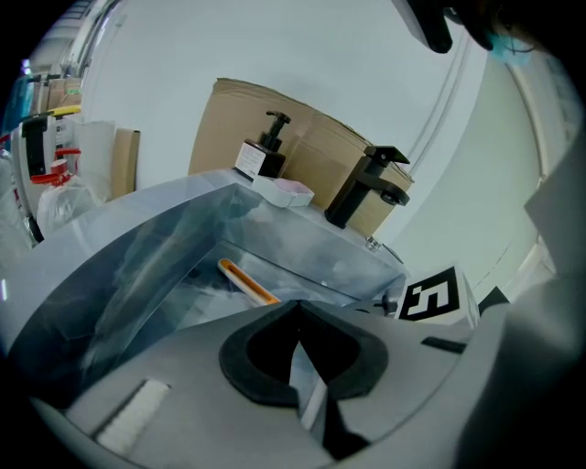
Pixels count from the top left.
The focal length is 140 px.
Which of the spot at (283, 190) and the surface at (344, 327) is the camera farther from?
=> It's the spot at (283, 190).
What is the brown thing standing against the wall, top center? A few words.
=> A sheet of cardboard
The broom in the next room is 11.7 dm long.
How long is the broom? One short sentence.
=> The broom is 11.7 dm long.
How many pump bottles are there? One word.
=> One
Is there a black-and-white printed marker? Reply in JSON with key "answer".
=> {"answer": "yes"}
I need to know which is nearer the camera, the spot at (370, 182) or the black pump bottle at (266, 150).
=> Looks like the spot at (370, 182).
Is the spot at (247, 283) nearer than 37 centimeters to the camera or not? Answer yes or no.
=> Yes.
